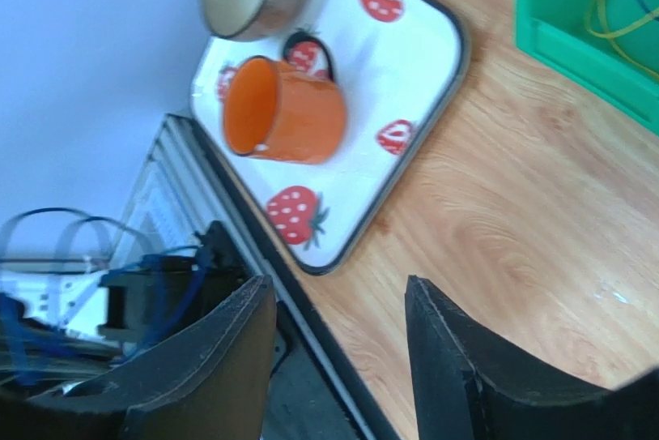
To back off from the orange mug, should the gripper head right or left in the camera's view?

right

Should someone push the orange mug rightward, as the camera sees it, to bring it within the gripper's reach?

yes

